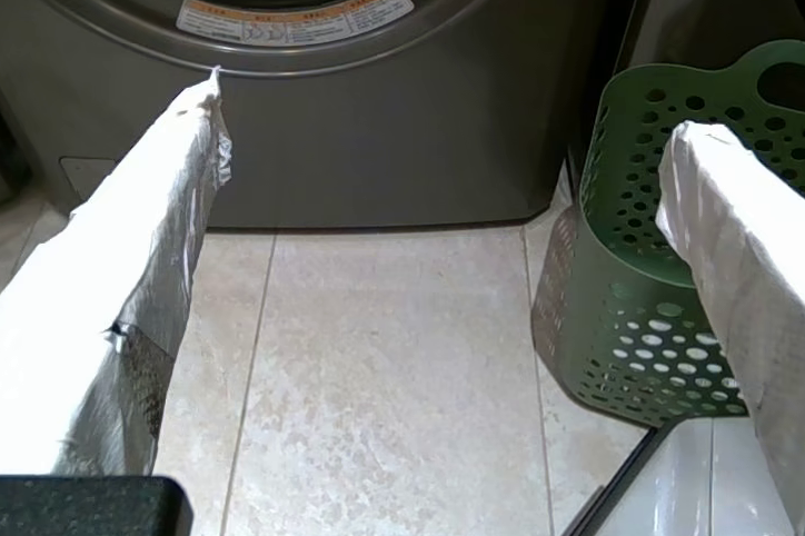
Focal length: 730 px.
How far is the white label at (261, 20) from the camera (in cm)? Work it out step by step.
Real size ≈ 24.5 cm
Opposite edges: (177, 27), (412, 8)
Size in the image = √((412 - 177)² + (27 - 8)²) = 236 px
Depth = focal length × real size / size in the image = 730 × 24.5 / 236 = 75.8 cm
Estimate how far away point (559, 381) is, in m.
0.845
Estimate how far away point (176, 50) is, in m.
0.763
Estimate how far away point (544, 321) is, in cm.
87.5
